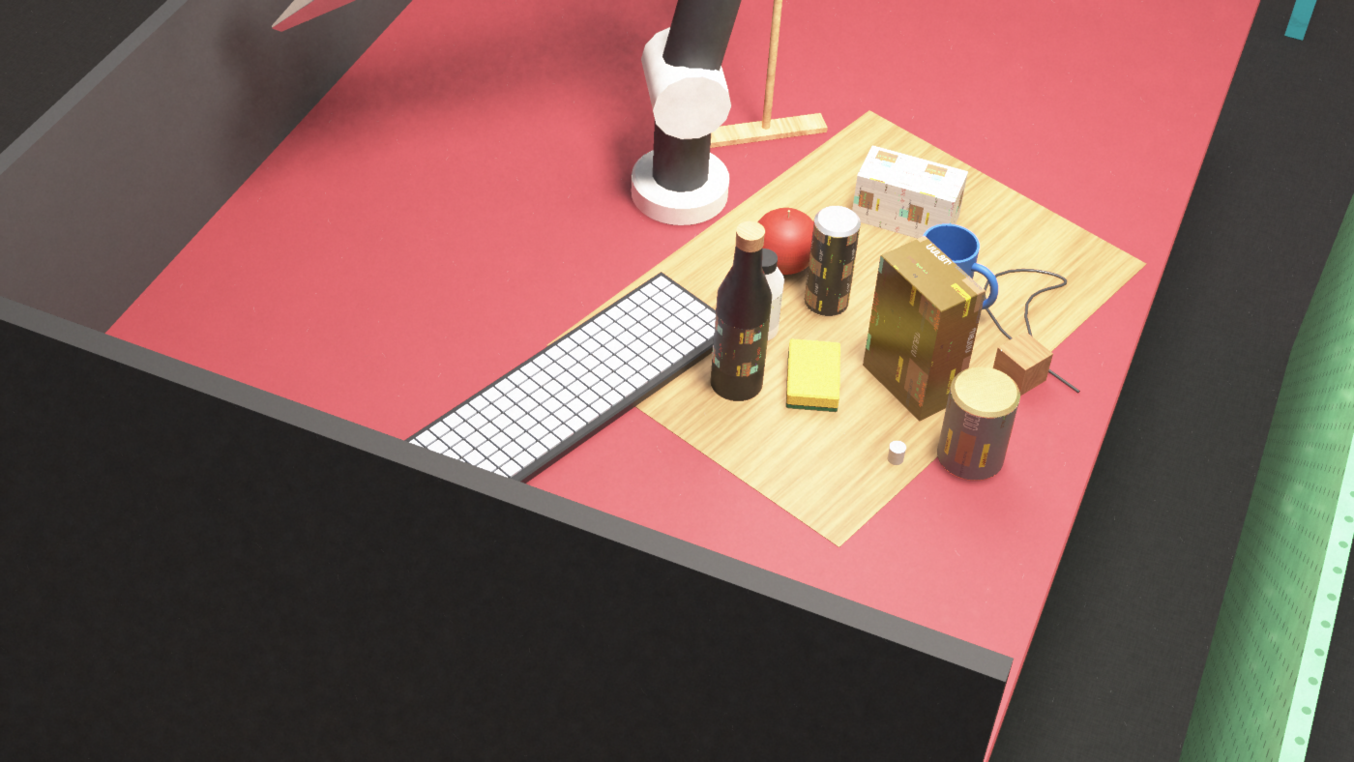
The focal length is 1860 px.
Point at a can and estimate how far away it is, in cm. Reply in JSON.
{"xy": [978, 423], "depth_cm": 195.7}
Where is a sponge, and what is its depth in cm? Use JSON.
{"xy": [813, 375], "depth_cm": 209.5}
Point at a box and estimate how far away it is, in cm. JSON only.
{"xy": [907, 192], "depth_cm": 225.5}
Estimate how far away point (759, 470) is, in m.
2.026
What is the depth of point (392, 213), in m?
2.294
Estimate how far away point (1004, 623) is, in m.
1.898
